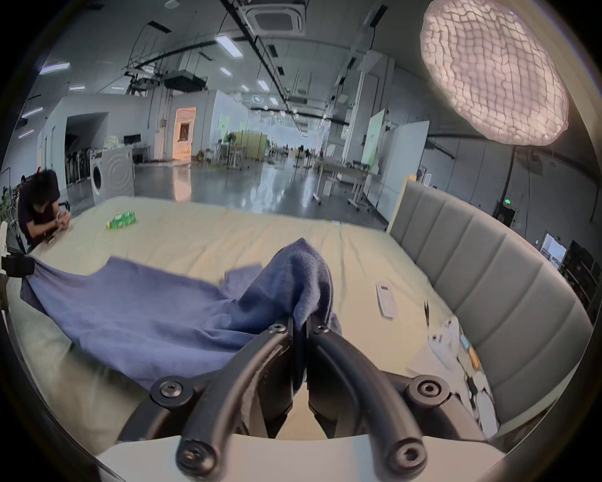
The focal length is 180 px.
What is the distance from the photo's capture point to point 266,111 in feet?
18.86

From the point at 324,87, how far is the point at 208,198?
6.67 m

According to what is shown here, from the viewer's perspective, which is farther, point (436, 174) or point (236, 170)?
point (436, 174)

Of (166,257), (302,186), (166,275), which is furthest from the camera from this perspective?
(302,186)

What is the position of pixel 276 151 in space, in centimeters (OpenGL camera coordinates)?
(-92.6, 338.4, -614.4)

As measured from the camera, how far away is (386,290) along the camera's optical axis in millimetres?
526

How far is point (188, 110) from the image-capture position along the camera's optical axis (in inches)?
188.14

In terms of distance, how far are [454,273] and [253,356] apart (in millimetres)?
704

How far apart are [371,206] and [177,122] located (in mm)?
7658

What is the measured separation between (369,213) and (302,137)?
15.742 ft

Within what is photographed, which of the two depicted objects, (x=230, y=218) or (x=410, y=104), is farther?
(x=410, y=104)

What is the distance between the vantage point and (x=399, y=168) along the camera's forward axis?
253.3cm

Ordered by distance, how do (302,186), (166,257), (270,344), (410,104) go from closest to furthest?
(270,344) < (166,257) < (302,186) < (410,104)

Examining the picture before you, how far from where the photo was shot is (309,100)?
5.77m

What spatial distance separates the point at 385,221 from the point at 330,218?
1.13 metres

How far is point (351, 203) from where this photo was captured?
3.37m

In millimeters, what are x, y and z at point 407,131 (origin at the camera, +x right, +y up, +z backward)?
(1780, 1840, -2279)

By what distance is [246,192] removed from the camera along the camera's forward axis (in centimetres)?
302.6

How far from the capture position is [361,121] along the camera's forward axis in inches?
180.12

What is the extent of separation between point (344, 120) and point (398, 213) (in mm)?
6769

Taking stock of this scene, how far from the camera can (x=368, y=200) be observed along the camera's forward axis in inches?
159.86

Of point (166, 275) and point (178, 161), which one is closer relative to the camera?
point (166, 275)

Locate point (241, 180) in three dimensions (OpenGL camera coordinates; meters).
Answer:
(-1.342, 1.368, -3.740)
